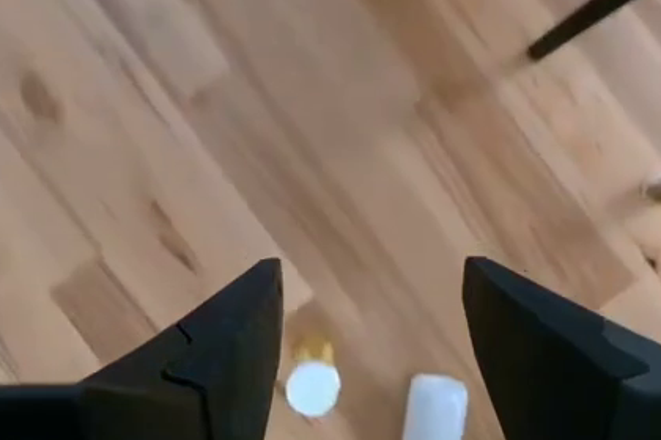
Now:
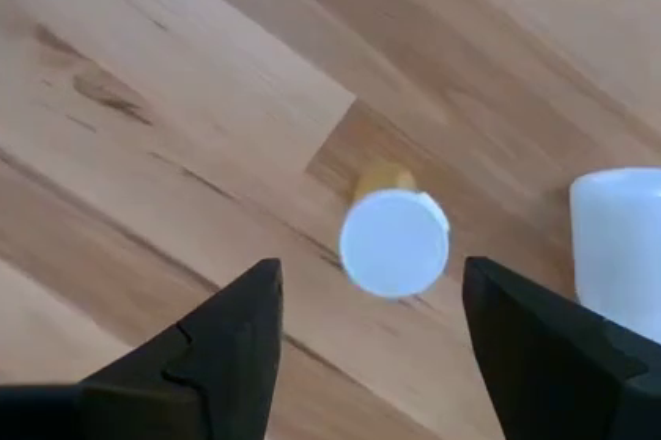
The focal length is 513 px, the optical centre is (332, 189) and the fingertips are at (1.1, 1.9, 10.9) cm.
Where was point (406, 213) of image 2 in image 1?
[322, 376]
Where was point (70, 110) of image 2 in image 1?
[150, 250]
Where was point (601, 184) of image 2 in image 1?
[426, 381]
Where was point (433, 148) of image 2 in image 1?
[347, 335]
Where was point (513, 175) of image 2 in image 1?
[385, 362]
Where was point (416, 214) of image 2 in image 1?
[327, 377]
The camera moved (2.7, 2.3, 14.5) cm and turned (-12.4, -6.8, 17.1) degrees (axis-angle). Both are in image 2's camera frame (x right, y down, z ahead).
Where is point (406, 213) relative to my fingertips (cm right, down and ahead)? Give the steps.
Match in image 1: (322, 376)
Lens distortion: small
With the camera's turn undone = (322, 376) rotated by (12.4, 6.8, -17.1) degrees = (419, 246)
Shift in y = 246 - 213 = 33 px
Pixels from centre = 246 - 189 = 57 px
Depth = (focal length * move down - pixels from centre * move ahead) / shift = (513 * 2.3 - 57 * 14.5) / 33 = (1179.9 - 826.5) / 33 = 353.4 / 33 = 10.7 cm
Right of the camera = (x - centre x) * depth / focal length = (406 - 332) * 10.7 / 513 = 1.5 cm
Down from the camera = (y - centre y) * depth / focal length = (213 - 189) * 10.7 / 513 = 0.5 cm
From the fingertips = (right, down, depth) - fingertips = (1.5, 0.5, 10.7) - (1.1, 1.9, 10.9) = (0.4, -1.4, -0.2) cm
Would the fingertips close on that exact spot? maybe
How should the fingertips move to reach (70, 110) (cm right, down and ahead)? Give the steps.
Match in image 1: (150, 250)
Lens distortion: small
With the camera's turn undone = (150, 250) rotated by (12.4, 6.8, -17.1) degrees = (226, 180)
Shift in x = 226 - 70 = 156 px
Pixels from centre = 226 - 332 = -106 px
Depth = (focal length * move right - pixels from centre * move ahead) / shift = (513 * 2.7 - (-106) * 14.5) / 156 = (1385.1 - (-1537)) / 156 = 2922.1 / 156 = 18.7 cm
Right of the camera = (x - centre x) * depth / focal length = (70 - 332) * 18.7 / 513 = -9.6 cm
Down from the camera = (y - centre y) * depth / focal length = (110 - 189) * 18.7 / 513 = -2.9 cm
From the fingertips = (right, down, depth) - fingertips = (-9.6, -2.9, 18.7) - (1.1, 1.9, 10.9) = (-10.7, -4.8, 7.8) cm
Would the fingertips close on that exact spot? no
